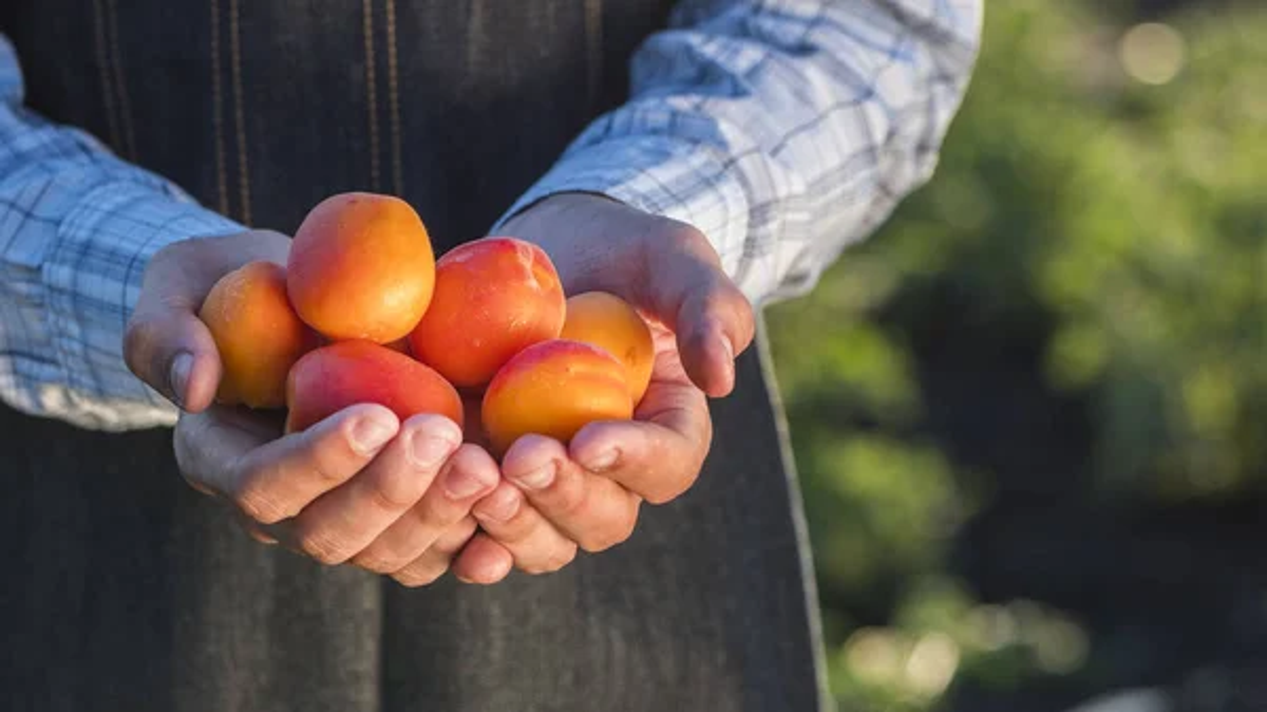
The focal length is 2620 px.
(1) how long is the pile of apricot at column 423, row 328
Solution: 13.3 centimeters
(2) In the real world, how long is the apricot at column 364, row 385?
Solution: 4.8 centimeters
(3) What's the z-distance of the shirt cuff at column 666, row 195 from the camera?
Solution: 83.4 centimeters
